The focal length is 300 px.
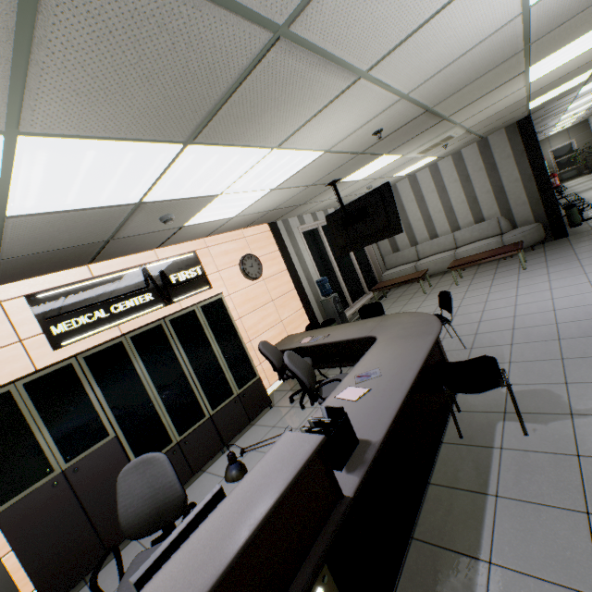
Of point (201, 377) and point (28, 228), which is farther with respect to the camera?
point (201, 377)

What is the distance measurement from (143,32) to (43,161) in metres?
1.02

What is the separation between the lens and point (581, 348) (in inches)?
134

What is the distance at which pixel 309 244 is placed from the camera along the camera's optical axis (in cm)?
834

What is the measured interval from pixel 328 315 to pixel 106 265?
4.95 meters

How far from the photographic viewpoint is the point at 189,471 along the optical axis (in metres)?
3.97

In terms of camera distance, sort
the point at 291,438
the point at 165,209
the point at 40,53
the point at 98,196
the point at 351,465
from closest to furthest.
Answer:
the point at 40,53, the point at 291,438, the point at 351,465, the point at 98,196, the point at 165,209

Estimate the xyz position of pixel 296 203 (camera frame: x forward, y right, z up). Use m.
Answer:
(6.13, 0.01, 1.91)

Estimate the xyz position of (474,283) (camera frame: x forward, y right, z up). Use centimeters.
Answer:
(728, 438, 31)

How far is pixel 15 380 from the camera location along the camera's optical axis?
2.99 m

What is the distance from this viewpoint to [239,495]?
153cm

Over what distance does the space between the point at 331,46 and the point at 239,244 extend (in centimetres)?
470

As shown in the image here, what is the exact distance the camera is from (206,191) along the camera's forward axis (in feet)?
10.8

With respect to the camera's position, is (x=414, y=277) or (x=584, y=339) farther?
(x=414, y=277)

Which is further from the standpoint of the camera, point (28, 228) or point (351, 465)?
point (28, 228)

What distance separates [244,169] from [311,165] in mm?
1181

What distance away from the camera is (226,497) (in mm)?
1557

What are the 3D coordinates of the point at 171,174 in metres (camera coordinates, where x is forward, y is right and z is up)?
(2.53, -1.06, 1.04)

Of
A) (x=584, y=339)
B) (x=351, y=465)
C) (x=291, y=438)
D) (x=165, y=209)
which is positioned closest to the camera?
(x=291, y=438)

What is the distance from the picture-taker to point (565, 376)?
308 centimetres

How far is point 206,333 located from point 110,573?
9.23 ft

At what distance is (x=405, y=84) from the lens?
107 inches

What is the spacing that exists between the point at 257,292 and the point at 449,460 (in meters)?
4.51
